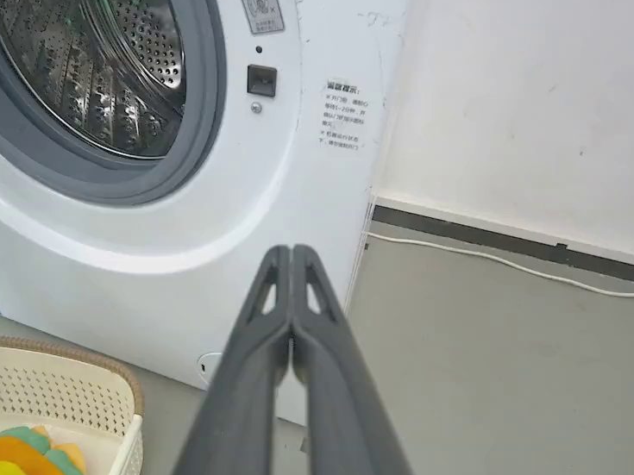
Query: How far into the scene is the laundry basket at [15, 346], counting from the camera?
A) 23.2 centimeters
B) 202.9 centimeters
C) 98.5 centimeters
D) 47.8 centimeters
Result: D
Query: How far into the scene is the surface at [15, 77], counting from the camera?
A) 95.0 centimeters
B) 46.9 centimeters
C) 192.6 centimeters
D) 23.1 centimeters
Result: B
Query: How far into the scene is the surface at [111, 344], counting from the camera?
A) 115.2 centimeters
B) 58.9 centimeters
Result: B
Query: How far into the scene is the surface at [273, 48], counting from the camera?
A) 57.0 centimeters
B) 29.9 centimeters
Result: B
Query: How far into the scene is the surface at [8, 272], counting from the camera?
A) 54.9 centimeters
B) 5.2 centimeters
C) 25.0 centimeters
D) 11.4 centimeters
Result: A
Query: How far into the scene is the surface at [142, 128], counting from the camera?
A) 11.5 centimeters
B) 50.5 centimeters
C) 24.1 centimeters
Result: B
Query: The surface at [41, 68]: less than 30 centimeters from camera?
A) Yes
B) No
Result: B
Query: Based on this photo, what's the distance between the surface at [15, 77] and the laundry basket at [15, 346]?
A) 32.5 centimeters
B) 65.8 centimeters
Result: A
